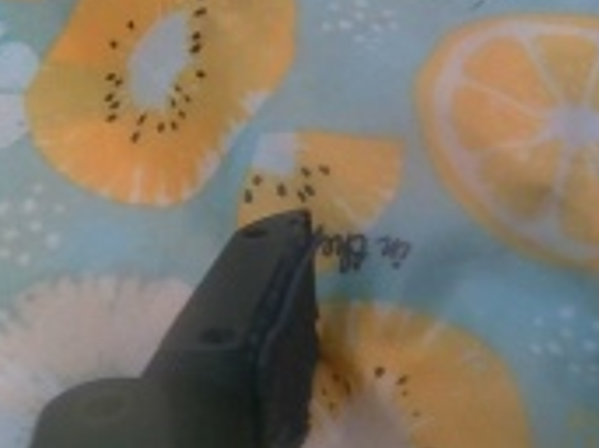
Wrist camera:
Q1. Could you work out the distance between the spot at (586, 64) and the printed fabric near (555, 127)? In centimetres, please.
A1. 1.4 centimetres

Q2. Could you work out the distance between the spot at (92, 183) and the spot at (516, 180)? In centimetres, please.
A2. 6.5 centimetres

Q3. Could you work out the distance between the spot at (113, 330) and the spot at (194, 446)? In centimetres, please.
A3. 3.7 centimetres

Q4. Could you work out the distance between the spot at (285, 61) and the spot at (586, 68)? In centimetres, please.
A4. 4.9 centimetres

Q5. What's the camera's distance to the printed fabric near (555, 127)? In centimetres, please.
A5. 11.2 centimetres

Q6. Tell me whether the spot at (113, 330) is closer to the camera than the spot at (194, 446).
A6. No

